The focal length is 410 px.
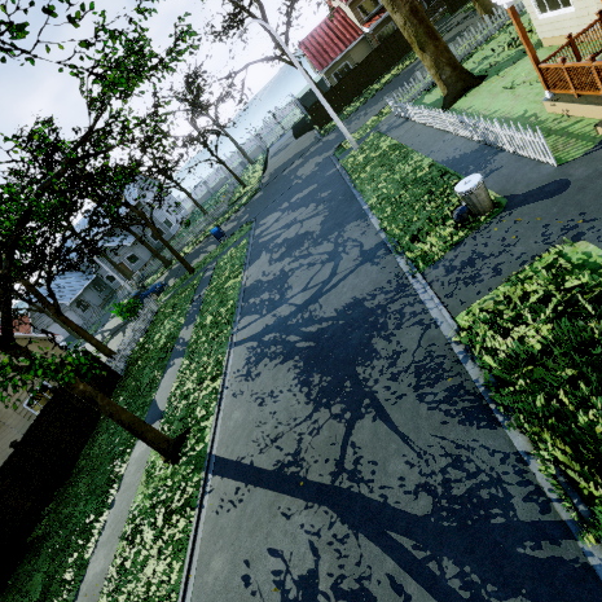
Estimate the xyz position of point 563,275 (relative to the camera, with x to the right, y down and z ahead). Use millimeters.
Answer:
(4594, -464, 7371)

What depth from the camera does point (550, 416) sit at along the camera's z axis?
19.5 ft

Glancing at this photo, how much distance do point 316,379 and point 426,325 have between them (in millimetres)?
2988

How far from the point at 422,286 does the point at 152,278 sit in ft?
119

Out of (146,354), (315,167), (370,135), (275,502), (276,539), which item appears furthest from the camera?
(315,167)

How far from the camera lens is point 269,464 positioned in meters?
9.17

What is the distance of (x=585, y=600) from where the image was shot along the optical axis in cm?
439

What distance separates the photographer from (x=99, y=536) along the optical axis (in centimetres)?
1159

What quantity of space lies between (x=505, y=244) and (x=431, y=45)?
12224 mm

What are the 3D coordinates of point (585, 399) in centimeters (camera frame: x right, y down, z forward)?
(386, 133, 575)

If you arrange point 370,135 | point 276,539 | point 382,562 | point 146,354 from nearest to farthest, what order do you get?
point 382,562, point 276,539, point 146,354, point 370,135

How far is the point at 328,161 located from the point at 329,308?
17208mm

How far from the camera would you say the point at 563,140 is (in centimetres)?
1034

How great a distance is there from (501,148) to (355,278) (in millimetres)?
5666

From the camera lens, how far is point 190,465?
11282 mm

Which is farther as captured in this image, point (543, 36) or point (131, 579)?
point (543, 36)

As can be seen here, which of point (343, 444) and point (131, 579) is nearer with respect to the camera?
point (343, 444)

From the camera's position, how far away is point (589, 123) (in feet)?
33.0

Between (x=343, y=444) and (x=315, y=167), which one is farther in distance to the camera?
(x=315, y=167)

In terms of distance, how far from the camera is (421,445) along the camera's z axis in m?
6.97

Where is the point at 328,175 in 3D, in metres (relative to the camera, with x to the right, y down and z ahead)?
(1.58, -7.38, 24.19)

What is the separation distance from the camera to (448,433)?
681cm

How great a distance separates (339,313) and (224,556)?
6.47 meters
